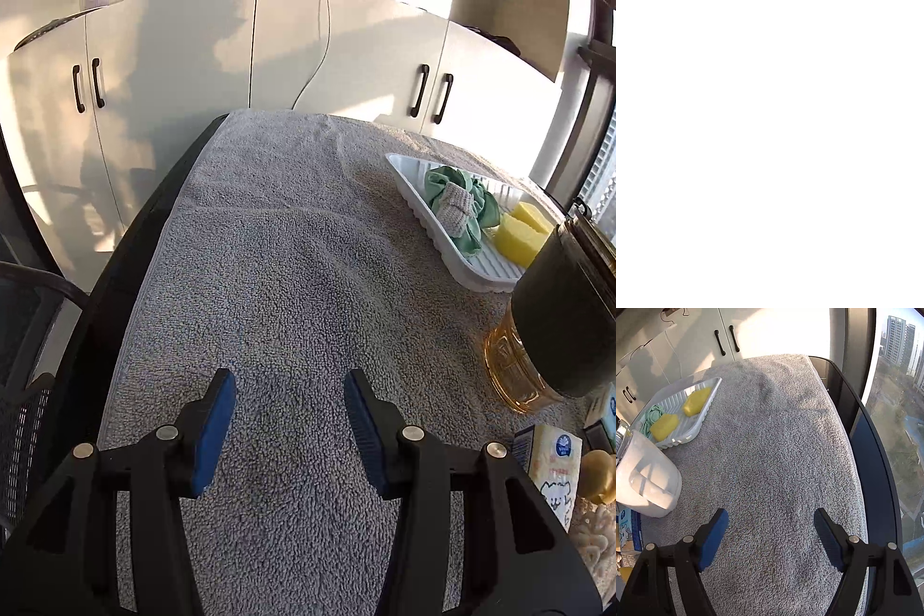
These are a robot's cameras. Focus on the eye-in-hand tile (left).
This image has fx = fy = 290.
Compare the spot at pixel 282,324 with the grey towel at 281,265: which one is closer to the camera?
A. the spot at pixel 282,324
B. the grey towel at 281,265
A
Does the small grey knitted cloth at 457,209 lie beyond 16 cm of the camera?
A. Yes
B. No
A
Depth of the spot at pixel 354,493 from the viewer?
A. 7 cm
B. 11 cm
B
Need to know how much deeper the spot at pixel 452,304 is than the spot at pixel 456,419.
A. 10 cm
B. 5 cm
B
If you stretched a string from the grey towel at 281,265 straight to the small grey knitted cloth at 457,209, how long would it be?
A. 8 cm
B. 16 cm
B
